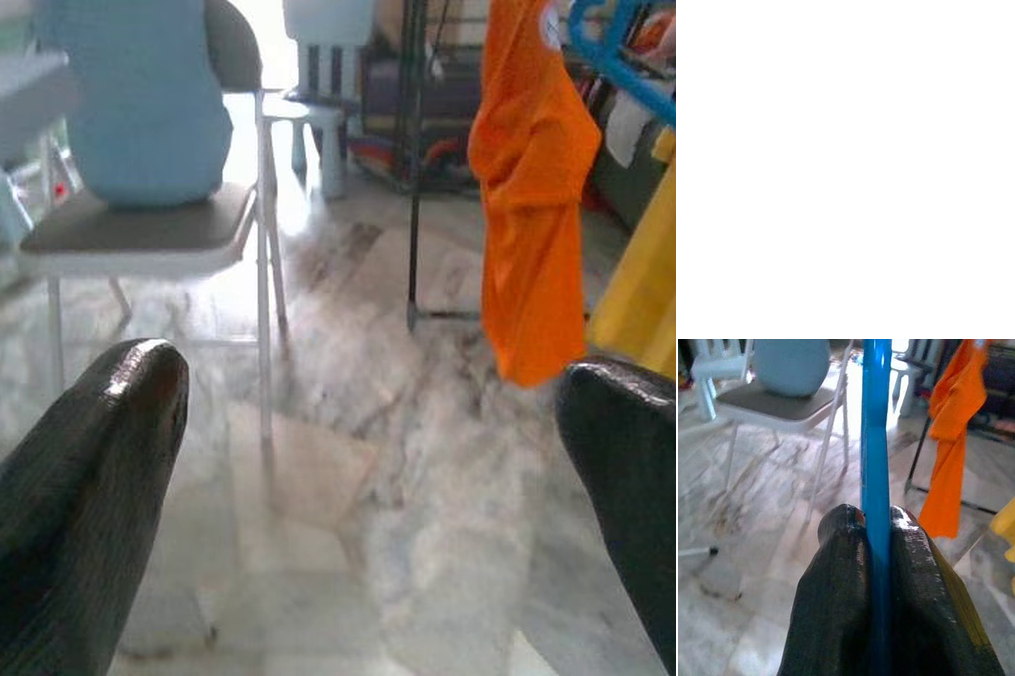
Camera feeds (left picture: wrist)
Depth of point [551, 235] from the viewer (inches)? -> 28.8
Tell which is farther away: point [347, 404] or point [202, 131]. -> point [347, 404]
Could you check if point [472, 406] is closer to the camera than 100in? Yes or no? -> yes
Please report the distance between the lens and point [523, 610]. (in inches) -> 33.8
